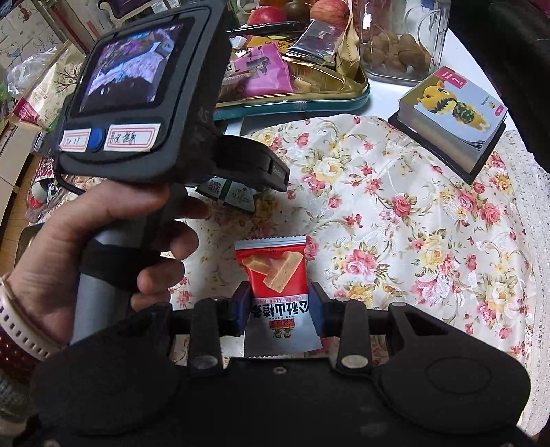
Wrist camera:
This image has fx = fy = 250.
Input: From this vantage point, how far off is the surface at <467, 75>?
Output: 11.5in
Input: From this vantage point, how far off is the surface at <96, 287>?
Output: 3.6in
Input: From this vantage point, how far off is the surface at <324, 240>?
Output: 9.4in
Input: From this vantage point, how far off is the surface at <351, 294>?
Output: 8.5in
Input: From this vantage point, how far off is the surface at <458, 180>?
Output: 9.1in
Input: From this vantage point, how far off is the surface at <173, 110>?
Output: 2.8in
